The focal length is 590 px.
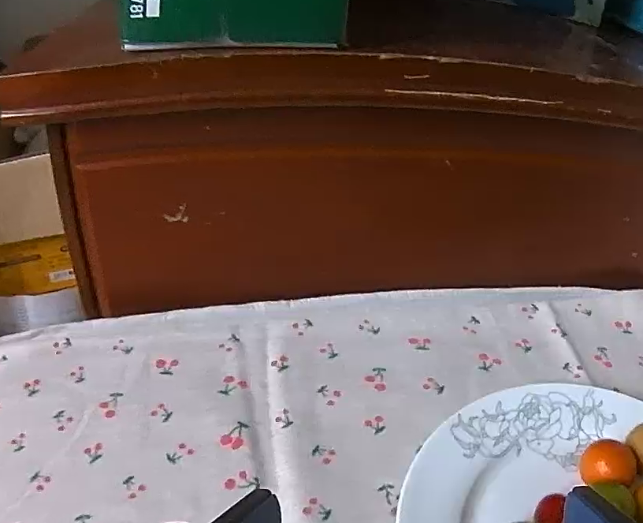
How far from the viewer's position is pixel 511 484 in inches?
10.42

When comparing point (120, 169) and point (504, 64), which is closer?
point (504, 64)

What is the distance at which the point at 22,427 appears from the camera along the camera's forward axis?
0.29 meters

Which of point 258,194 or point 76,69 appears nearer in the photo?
point 76,69

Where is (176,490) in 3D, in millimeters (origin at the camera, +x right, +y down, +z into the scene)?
(-74, 108, 267)

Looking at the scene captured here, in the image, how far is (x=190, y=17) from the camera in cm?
26.6

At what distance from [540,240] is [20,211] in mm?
405

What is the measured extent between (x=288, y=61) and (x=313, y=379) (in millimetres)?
171

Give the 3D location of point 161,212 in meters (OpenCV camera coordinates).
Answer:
(-0.093, -0.030, 0.333)

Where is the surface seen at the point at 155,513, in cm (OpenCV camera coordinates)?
(-8.3, 11.5, 25.5)

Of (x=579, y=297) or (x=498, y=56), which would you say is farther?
(x=579, y=297)

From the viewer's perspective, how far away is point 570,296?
38.9cm

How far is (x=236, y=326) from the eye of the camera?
0.36 metres

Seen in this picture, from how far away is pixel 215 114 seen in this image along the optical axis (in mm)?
301

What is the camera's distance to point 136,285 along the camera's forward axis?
358 mm

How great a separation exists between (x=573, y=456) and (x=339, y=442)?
12.6 cm

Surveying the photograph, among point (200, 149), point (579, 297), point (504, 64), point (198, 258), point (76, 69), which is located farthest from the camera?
point (579, 297)

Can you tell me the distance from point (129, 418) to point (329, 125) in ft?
0.62

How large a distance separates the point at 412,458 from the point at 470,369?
7.6 centimetres

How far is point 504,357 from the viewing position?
1.134 ft

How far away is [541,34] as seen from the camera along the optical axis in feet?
1.26

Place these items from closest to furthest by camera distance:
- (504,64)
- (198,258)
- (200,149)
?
(504,64), (200,149), (198,258)

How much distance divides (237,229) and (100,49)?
134 millimetres
